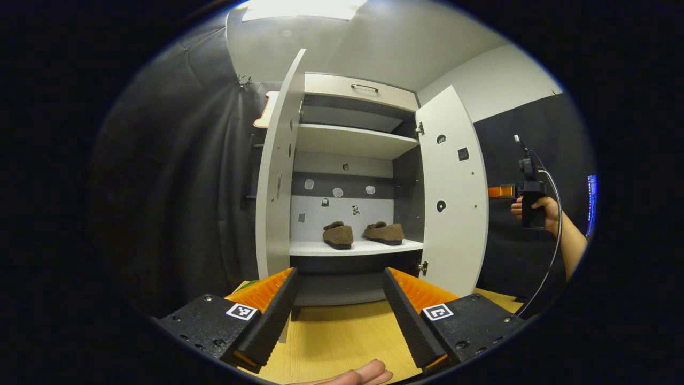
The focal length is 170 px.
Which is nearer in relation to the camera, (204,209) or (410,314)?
(410,314)

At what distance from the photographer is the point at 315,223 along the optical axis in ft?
2.510

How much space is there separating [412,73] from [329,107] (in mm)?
1838

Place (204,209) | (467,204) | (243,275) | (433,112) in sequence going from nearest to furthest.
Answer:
(467,204) < (433,112) < (204,209) < (243,275)

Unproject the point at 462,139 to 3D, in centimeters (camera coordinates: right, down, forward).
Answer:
(33.8, -17.9, 36.9)

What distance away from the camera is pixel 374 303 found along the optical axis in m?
0.563

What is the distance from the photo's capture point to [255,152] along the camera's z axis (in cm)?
75.7

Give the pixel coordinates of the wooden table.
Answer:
(342,334)

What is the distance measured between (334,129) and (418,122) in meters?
0.351

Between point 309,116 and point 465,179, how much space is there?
2.332 ft

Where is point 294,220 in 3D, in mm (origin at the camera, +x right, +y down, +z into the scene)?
(-218, 127, 749)

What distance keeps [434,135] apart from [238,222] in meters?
0.949

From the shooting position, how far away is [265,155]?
228 millimetres

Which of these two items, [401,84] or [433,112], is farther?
[401,84]

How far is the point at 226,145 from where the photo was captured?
72.2cm

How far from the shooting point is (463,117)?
0.347m

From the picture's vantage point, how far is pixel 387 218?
2.719 feet

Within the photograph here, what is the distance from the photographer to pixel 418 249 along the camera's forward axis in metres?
0.566
